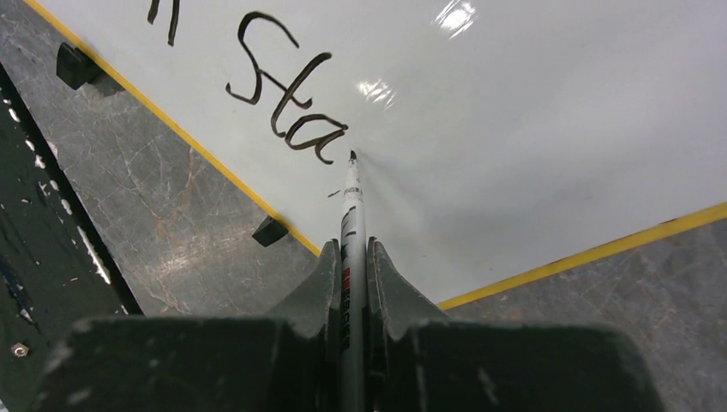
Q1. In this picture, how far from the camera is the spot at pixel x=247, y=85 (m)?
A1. 0.188 metres

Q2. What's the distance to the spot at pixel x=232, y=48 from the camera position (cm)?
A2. 17.8 centimetres

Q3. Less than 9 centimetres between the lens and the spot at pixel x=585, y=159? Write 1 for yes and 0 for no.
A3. 0

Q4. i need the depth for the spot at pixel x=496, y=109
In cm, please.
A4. 14.7 centimetres

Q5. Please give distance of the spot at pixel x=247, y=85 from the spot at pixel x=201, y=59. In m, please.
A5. 0.028 metres

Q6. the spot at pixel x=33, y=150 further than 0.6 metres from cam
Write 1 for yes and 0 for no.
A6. 0

